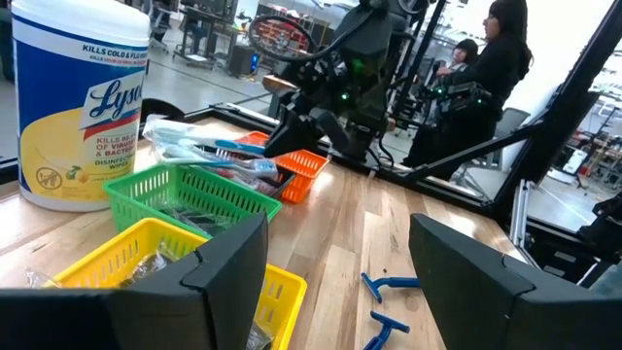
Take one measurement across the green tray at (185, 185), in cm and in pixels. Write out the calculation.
True size ≈ 17.4 cm
Edges: (109, 196), (281, 207)
Size in the image = √((281 − 109)² + (207 − 196)²) = 172 px
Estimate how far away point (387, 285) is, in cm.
39.4
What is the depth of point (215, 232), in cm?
36.5
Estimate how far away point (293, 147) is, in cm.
44.4
